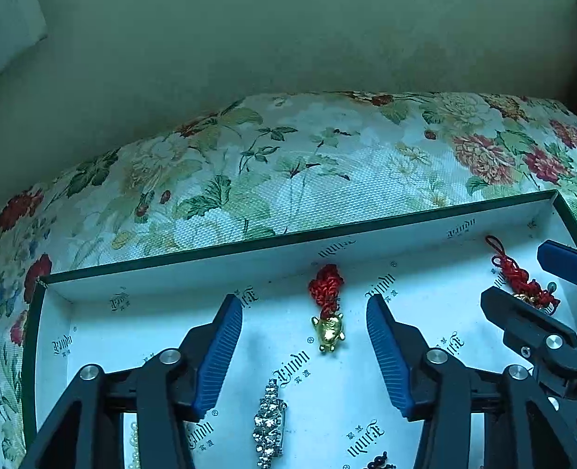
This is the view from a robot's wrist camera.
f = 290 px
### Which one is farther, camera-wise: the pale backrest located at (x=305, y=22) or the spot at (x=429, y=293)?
the pale backrest located at (x=305, y=22)

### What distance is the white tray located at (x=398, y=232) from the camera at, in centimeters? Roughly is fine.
approximately 13 centimeters

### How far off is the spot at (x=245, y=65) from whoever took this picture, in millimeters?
approximately 280 millimeters

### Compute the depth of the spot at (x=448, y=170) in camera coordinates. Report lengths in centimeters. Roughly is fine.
approximately 20 centimeters

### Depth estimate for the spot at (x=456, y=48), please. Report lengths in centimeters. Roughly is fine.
approximately 29 centimeters

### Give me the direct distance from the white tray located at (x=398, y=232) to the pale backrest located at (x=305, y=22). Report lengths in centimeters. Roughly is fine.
approximately 26 centimeters

